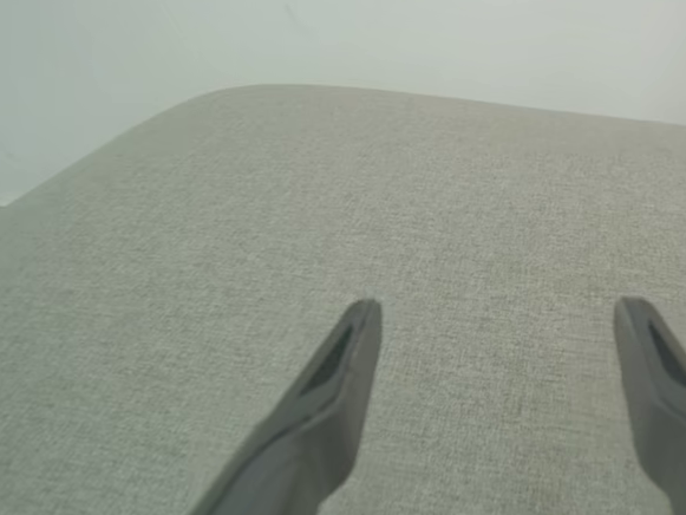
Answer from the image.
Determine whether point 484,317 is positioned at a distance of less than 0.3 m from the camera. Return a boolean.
true

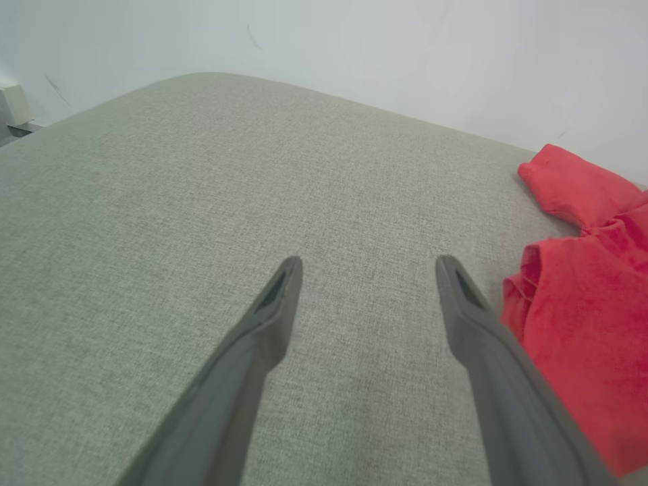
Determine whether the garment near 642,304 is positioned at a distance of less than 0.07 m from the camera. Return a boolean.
false

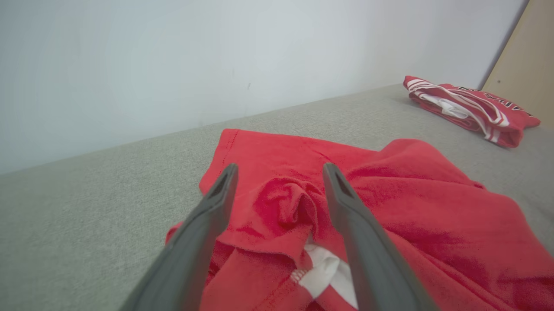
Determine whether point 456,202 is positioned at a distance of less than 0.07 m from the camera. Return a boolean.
false

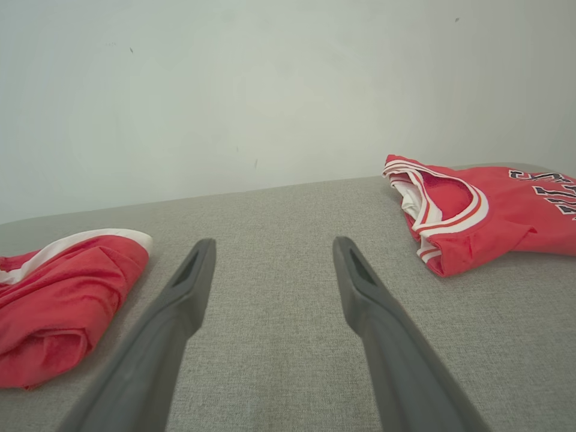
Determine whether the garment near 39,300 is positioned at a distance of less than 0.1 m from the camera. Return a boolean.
false

